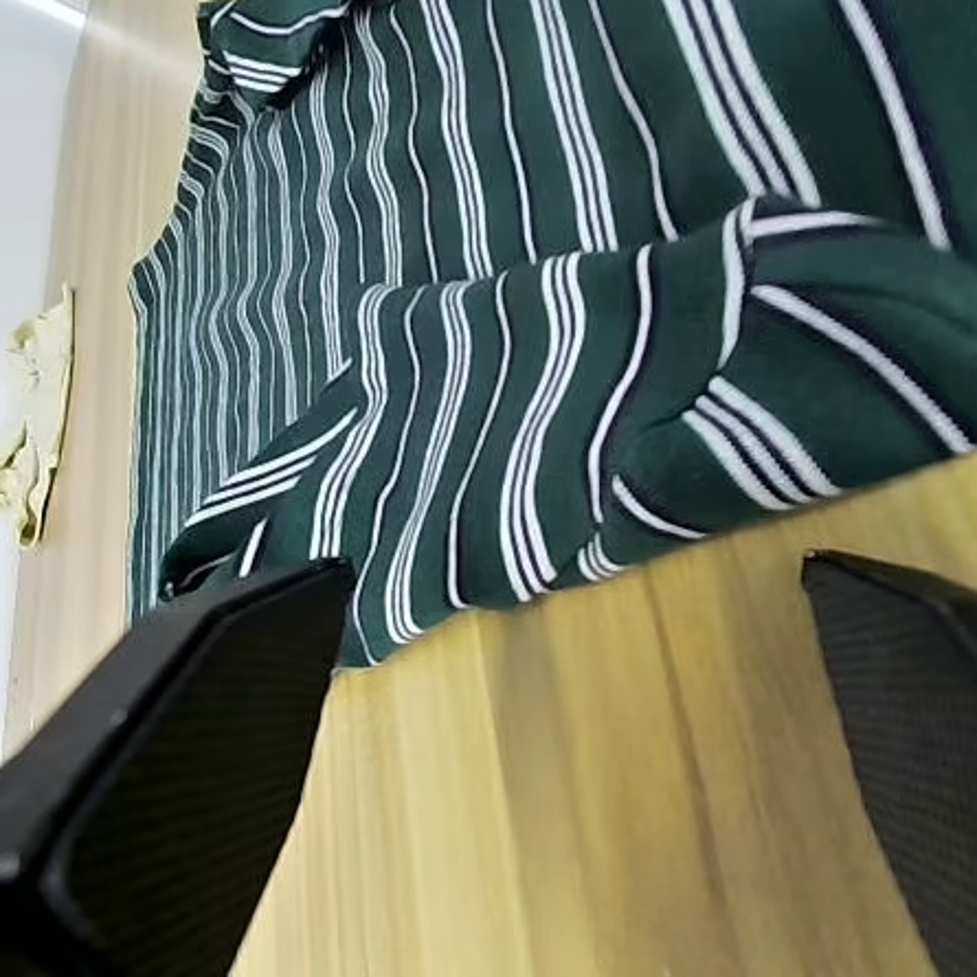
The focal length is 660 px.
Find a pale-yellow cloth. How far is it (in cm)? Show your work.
Pixel: (38, 352)
Edge pixels: (12, 524), (51, 307)
Span in pixels = √((51 - 12)² + (524 - 307)²) = 220 px
Actual span ≈ 20.1 cm
Depth = focal length × actual span / span in pixels = 660 × 20.1 / 220 = 60.3 cm
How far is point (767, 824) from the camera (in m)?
0.108
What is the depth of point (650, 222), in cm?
13.1
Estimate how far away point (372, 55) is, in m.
0.222
